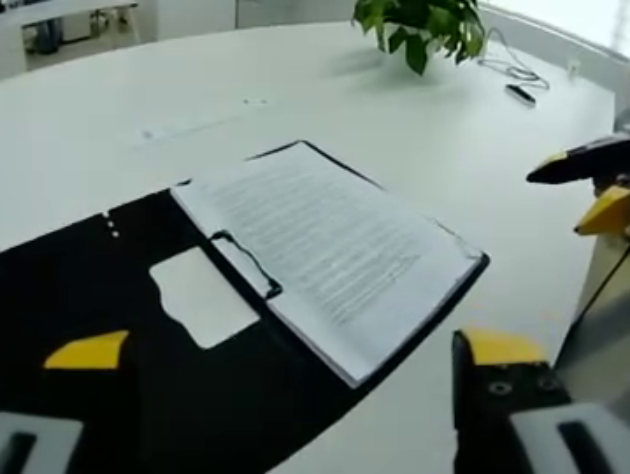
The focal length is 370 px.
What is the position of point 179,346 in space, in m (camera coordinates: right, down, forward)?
(-0.107, 0.093, 0.278)

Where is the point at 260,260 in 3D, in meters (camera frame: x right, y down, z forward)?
(-0.051, 0.023, 0.350)

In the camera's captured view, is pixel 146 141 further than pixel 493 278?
Yes

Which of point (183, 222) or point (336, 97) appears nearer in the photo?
point (183, 222)

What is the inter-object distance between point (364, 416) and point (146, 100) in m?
0.633

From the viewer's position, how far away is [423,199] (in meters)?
0.465

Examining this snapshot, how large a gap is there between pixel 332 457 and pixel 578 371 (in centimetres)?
26.3

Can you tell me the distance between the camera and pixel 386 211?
423 millimetres

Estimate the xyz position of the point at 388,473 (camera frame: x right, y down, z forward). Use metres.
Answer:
(0.053, 0.170, 0.221)

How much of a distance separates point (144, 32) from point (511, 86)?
2.788m

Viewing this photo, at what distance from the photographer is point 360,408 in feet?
0.851

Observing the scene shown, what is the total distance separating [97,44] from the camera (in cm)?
344.1

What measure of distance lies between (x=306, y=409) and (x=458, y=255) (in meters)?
0.221

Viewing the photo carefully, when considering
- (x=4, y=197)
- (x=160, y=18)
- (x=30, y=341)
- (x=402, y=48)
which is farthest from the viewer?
(x=160, y=18)

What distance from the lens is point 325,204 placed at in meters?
0.421

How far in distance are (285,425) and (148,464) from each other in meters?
0.102

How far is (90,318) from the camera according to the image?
0.278 m

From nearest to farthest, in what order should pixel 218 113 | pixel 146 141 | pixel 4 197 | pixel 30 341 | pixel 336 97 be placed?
pixel 30 341 → pixel 4 197 → pixel 146 141 → pixel 218 113 → pixel 336 97

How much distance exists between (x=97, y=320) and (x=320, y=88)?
62.2cm

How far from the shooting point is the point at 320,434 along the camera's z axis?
0.241 metres

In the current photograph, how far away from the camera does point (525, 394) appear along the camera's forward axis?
0.071m

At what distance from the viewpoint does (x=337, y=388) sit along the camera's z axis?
0.890 feet

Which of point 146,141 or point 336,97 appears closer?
point 146,141
